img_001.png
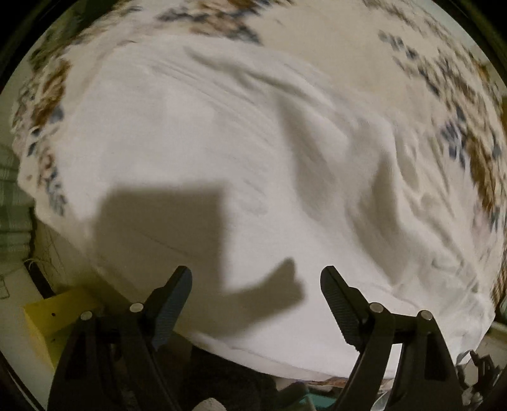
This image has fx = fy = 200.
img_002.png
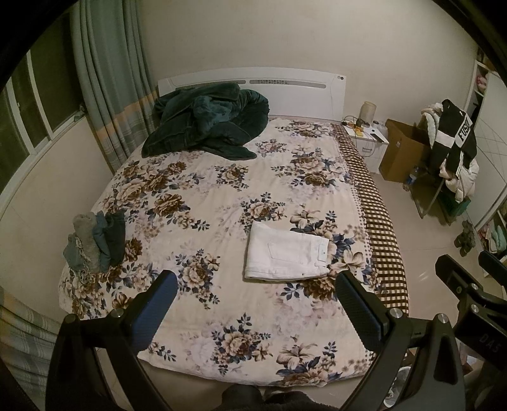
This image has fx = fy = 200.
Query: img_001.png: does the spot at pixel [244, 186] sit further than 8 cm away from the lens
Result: yep
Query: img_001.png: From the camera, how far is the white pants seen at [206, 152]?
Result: roughly 16.9 cm
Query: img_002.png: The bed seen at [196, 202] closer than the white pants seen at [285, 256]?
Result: nope
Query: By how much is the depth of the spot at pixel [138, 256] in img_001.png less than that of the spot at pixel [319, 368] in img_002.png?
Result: 33.9 cm
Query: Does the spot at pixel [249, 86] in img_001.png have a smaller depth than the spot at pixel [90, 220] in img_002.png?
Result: yep
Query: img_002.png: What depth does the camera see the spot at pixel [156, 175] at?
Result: roughly 110.8 cm
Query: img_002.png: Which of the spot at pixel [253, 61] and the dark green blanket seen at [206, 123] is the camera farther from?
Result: the spot at pixel [253, 61]
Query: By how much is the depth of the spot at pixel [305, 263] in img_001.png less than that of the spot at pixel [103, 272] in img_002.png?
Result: 52.8 cm
